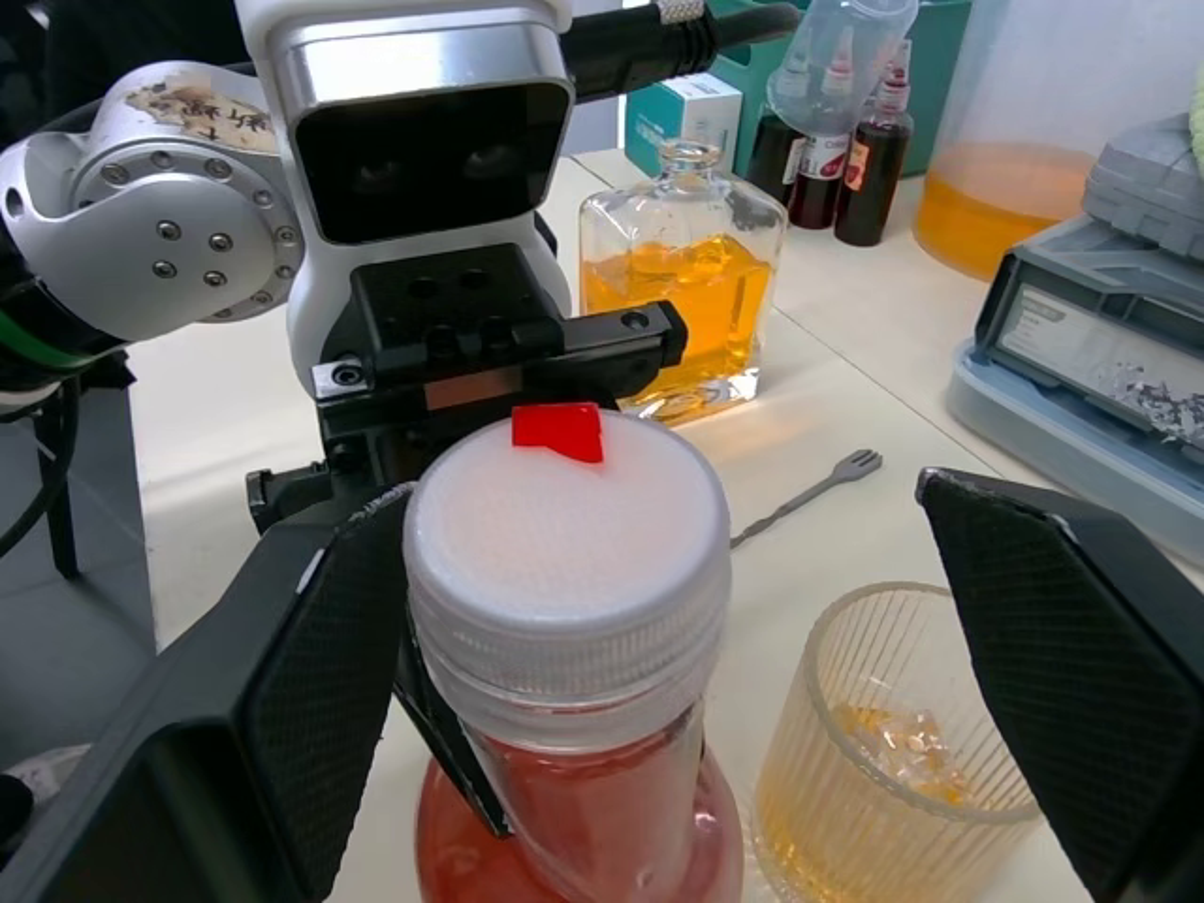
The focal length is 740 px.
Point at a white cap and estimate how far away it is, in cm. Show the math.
Position in the image: (570, 582)
Edge pixels: (411, 598), (731, 568)
Size in the image = √((731 - 411)² + (598 - 568)²) = 321 px
True size ≈ 3.6 cm
Distance from the camera = focal length × true size / size in the image = 740 × 3.6 / 321 = 8.3 cm
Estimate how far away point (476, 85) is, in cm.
10.2
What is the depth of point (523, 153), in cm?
12.2
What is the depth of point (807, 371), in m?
0.449
